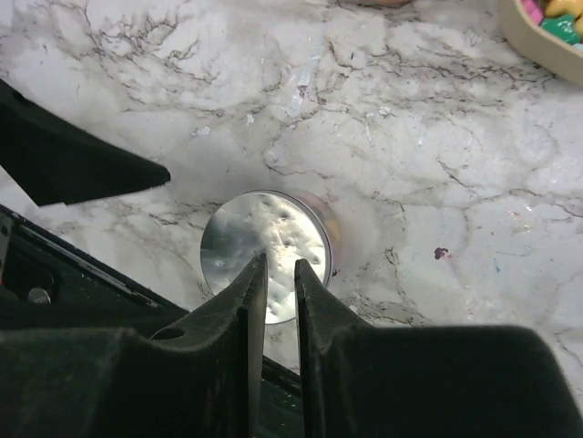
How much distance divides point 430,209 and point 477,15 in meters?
0.126

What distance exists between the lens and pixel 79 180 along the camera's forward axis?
196 millimetres

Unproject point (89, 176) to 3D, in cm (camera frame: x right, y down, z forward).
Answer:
(-11.3, -2.5, 19.6)

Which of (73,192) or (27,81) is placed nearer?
(73,192)

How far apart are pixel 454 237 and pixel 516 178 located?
0.176 feet

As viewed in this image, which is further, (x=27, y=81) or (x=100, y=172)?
(x=27, y=81)

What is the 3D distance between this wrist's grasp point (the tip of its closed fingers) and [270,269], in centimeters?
6.5

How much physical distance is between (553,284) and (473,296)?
0.049 m

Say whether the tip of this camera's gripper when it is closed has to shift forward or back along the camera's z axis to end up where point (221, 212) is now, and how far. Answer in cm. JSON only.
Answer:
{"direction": "forward", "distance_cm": 7.0}

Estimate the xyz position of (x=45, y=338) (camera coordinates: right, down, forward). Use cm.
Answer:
(-2.4, 1.1, 3.4)

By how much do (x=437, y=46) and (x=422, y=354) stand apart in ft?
0.818

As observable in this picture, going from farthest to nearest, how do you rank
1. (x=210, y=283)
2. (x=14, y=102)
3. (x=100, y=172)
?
(x=210, y=283)
(x=100, y=172)
(x=14, y=102)

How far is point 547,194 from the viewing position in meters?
0.224

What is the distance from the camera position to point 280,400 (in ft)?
0.992

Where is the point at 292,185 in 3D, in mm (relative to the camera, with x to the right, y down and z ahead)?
(-1, -27, 274)

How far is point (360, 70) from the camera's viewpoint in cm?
24.8

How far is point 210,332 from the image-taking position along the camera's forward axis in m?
0.079

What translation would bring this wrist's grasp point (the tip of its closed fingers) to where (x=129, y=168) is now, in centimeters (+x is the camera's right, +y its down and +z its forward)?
(-8.6, -4.9, 5.0)

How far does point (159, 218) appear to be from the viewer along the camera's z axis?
314 mm

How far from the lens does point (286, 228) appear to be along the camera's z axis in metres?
0.207

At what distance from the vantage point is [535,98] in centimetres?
21.9

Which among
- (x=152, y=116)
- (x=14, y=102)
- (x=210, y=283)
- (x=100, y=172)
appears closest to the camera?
(x=14, y=102)

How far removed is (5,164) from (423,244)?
250 millimetres

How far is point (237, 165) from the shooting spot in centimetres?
28.5

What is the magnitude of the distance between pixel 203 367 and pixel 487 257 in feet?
0.754

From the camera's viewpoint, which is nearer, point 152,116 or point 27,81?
point 152,116

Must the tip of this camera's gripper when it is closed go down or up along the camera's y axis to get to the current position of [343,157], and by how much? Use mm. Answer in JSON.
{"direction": "up", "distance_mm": 66}
